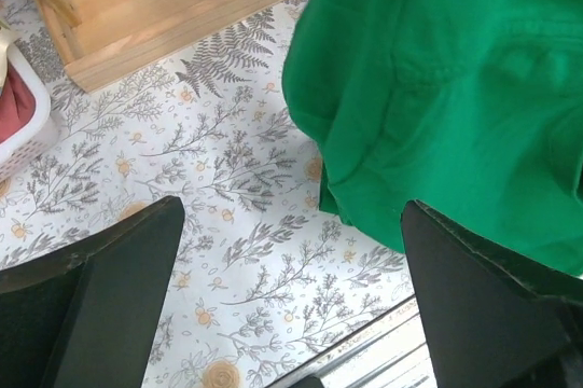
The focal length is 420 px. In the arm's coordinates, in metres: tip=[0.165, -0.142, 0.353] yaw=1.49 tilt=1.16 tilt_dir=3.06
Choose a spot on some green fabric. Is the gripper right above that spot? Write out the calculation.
Green fabric: at (461, 73)
Spot straight below the gripper: (287, 255)
Error right in the image ≈ 0.061 m
Error up in the image ≈ 0.045 m
Image right, in the arm's axes = (cos(yaw), sin(yaw)) = (cos(1.49), sin(1.49)) = (0.081, 0.997)
Image up, in the arm's axes = (-sin(yaw), cos(yaw)) = (-0.997, 0.081)
Move = error right · image right + error up · image up = 0.061 · (0.081, 0.997) + 0.045 · (-0.997, 0.081) = (-0.040, 0.064) m
Goal = tip + move = (0.165, -0.142) + (-0.040, 0.064) = (0.125, -0.078) m
Distance to move = √((-0.040)² + 0.064²) = 0.075 m
Lined up (within 0.02 m)? 0.075 ≥ 0.02, so no
